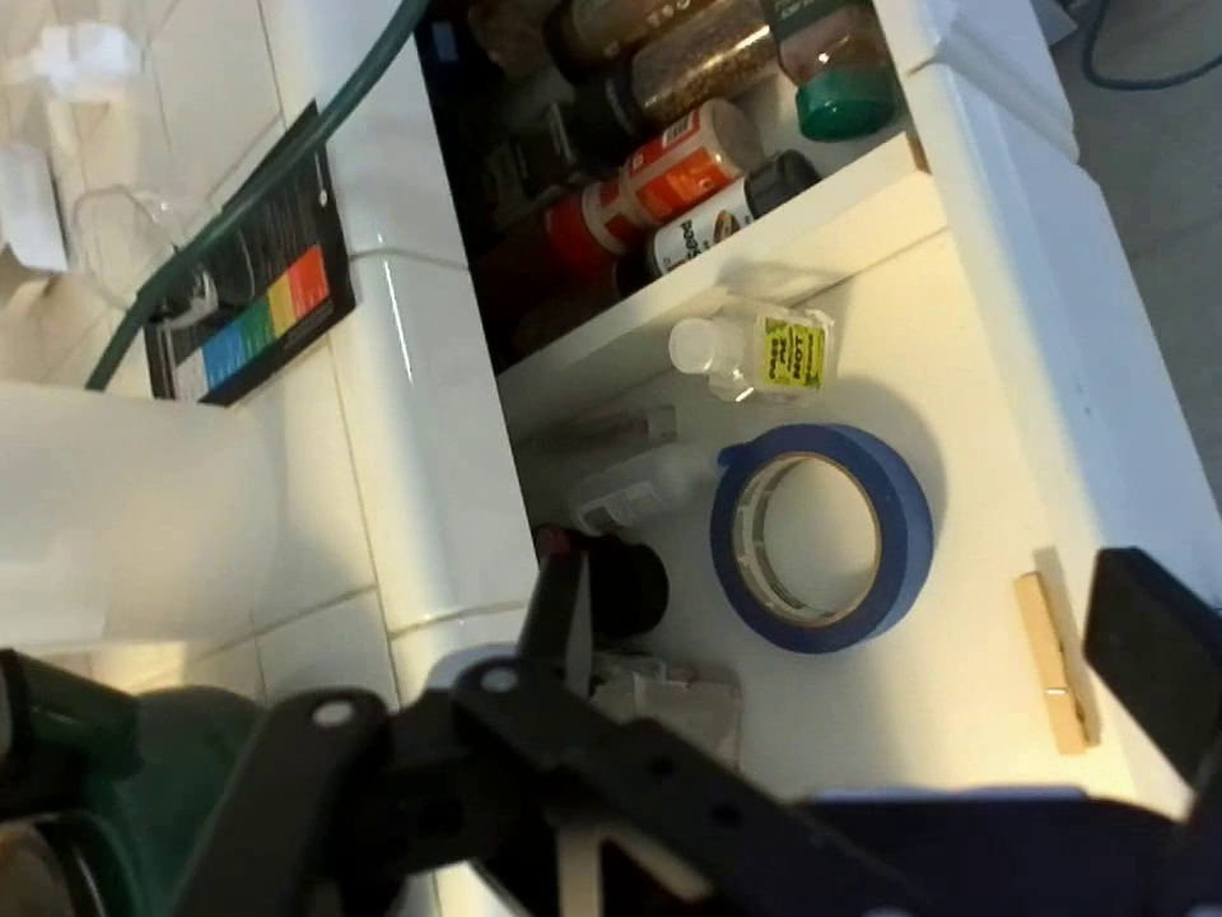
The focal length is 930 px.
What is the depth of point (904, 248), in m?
0.420
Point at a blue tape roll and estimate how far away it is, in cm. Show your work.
Position in the image: (806, 628)
Endpoints: (822, 424), (822, 652)
Size in the image = 652 − 424 = 228 px
Real size ≈ 10.4 cm
Distance from the camera = focal length × real size ÷ size in the image = 930 × 10.4 ÷ 228 = 42.4 cm
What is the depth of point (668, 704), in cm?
45.3
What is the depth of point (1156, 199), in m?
1.013
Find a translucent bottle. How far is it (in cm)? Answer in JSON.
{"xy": [760, 348], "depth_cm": 39.9}
